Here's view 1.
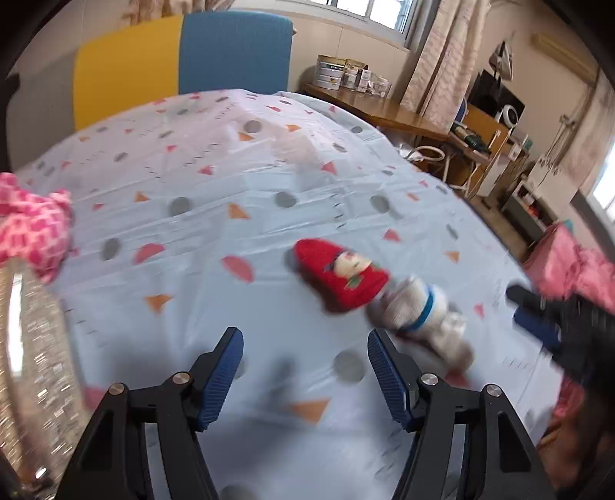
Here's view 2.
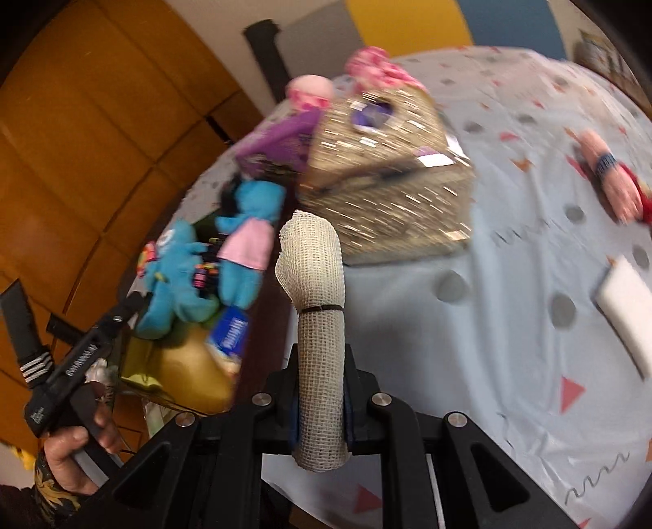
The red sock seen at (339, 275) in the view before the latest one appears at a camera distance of 21 centimeters.
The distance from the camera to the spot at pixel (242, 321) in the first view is 19 centimeters.
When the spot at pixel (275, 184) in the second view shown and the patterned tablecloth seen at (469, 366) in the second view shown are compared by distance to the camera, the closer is the patterned tablecloth seen at (469, 366) in the second view shown.
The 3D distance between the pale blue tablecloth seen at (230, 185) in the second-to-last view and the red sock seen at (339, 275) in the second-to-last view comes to 19 centimeters.
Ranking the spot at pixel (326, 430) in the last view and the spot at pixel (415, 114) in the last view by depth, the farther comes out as the spot at pixel (415, 114) in the last view.
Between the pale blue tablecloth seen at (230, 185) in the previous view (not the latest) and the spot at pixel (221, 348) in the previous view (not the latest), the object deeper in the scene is the pale blue tablecloth seen at (230, 185) in the previous view (not the latest).
